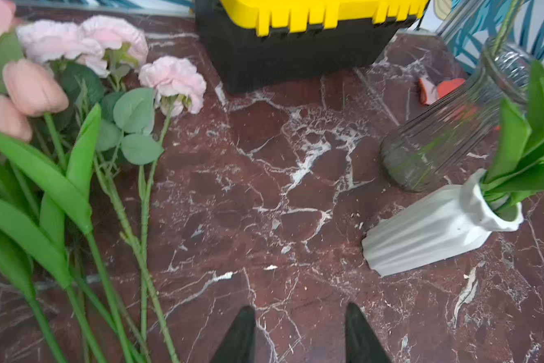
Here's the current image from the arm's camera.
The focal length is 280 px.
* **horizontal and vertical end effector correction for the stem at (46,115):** 225 millimeters left, then 9 millimeters up
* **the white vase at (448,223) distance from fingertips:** 210 millimeters
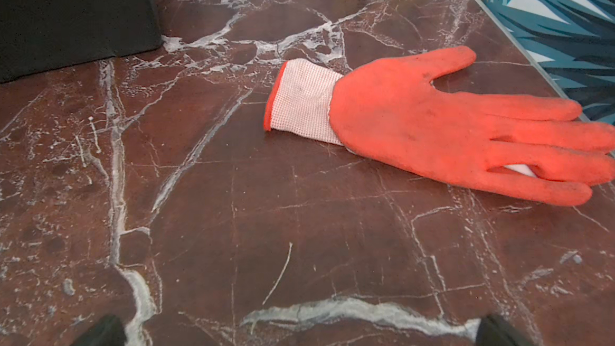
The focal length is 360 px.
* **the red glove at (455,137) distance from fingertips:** 184 millimeters
